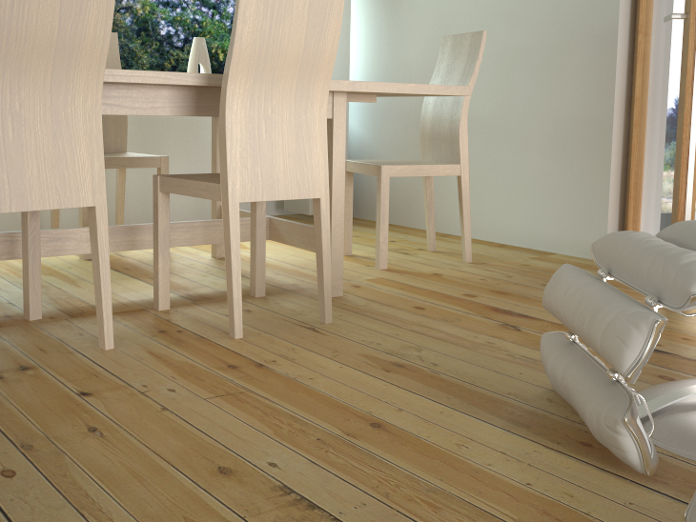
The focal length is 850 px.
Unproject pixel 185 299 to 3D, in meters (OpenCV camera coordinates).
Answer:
(-0.56, 0.13, 2.92)

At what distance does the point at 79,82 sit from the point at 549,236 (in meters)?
2.56

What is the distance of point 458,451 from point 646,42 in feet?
8.26

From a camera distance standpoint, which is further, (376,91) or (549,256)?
(549,256)

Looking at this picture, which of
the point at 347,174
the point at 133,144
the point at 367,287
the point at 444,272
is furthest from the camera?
the point at 133,144

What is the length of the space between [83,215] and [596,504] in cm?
273

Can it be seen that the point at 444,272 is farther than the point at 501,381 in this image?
Yes

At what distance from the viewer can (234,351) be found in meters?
2.30

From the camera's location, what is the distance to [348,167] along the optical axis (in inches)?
149

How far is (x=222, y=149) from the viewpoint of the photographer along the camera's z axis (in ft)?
7.84

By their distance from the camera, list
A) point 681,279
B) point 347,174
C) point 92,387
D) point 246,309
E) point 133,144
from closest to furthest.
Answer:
point 681,279, point 92,387, point 246,309, point 347,174, point 133,144

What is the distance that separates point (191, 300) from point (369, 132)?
2.48 metres

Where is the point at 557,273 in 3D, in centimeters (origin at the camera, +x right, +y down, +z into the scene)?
(49, 3, 197)

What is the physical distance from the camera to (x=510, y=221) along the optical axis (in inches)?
168

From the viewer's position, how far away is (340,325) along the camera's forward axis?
2.61 m

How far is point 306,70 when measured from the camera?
2.47 m

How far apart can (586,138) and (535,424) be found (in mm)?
2341

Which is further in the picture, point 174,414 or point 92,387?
point 92,387

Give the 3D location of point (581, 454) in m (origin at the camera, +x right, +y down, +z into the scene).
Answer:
(0.45, 0.37, 1.65)

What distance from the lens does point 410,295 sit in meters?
3.05

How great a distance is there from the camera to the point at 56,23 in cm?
206

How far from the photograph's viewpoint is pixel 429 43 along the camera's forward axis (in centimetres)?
462

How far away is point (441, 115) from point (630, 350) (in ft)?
7.85
